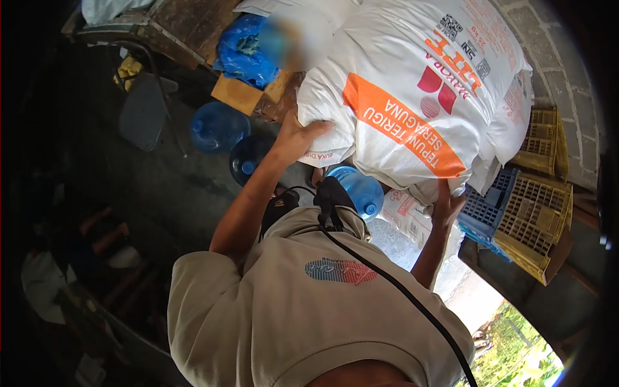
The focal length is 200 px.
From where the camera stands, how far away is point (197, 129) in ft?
2.229

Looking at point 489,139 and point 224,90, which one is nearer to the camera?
point 489,139

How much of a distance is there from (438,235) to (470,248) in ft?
5.518

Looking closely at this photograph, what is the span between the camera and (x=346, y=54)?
0.229m

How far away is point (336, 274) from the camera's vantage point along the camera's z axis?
0.216 metres

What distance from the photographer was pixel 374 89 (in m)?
0.240

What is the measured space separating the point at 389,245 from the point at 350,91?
4.734 ft

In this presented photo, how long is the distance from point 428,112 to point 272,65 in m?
0.634

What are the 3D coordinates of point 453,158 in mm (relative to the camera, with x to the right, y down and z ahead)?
(263, -72, 293)

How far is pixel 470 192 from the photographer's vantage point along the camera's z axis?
2.945 ft

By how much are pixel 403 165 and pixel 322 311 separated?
28.4 cm

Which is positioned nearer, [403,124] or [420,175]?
[403,124]

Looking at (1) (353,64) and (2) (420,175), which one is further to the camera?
(2) (420,175)

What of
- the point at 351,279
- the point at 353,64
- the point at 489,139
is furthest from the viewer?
the point at 489,139

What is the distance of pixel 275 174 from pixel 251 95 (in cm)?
64.6

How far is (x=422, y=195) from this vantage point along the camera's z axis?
35.5 cm

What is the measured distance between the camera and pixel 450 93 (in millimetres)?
243

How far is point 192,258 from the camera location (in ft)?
0.823

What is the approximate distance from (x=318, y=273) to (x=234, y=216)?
0.572 ft

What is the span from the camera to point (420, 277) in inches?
13.93

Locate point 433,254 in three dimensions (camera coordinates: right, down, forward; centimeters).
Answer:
(25.2, 11.6, 34.1)

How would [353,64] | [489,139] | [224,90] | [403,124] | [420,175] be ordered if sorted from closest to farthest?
[353,64], [403,124], [420,175], [489,139], [224,90]

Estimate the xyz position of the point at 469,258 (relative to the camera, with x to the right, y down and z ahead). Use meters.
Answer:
(1.474, 0.557, 1.337)
